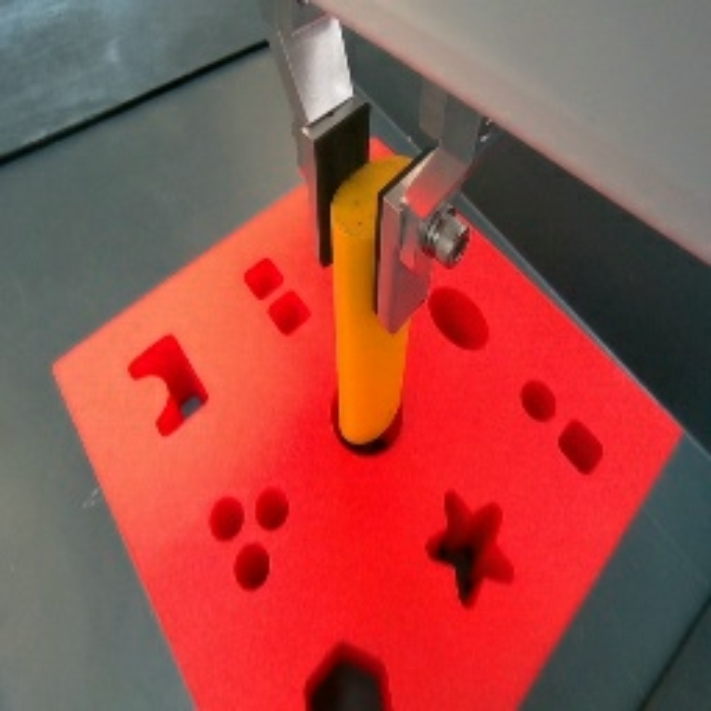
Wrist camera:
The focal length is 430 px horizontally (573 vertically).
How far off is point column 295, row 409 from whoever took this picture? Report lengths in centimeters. Roughly 21.5 centimeters.
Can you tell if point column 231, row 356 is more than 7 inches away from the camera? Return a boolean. True
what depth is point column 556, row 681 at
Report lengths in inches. Roughly 8.3 inches.
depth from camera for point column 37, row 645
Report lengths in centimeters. Roughly 21.4 centimeters.
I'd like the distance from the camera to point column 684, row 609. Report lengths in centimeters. Roughly 22.5 centimeters.
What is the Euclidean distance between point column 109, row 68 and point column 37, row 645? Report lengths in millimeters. Roughly 354 millimeters.
